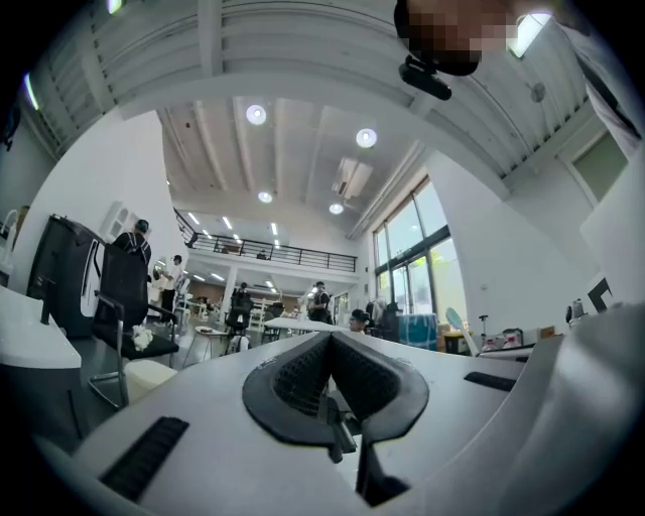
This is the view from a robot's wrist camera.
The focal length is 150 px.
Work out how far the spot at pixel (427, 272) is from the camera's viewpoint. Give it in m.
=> 3.25 m
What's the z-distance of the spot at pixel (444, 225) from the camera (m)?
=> 2.85 m
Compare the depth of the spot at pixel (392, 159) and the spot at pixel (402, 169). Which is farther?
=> the spot at pixel (392, 159)
